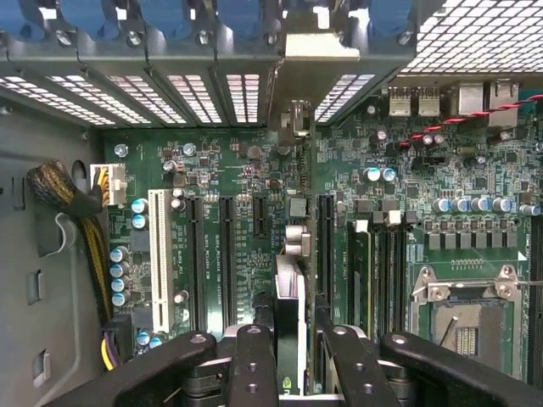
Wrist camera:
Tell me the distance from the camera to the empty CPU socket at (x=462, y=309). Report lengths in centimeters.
21.8 cm.
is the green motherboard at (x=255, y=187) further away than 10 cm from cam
Yes.
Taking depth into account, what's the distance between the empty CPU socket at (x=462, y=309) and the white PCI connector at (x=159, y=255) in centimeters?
19.8 cm.
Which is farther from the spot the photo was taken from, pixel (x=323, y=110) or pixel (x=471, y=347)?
Pixel (x=471, y=347).
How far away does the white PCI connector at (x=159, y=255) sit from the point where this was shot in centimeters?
19.8 cm.
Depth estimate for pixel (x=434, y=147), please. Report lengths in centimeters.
21.2 cm.
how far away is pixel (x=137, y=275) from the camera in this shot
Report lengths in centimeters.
20.8 cm.
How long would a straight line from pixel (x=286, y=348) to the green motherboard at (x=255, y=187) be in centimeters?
11.0 cm.
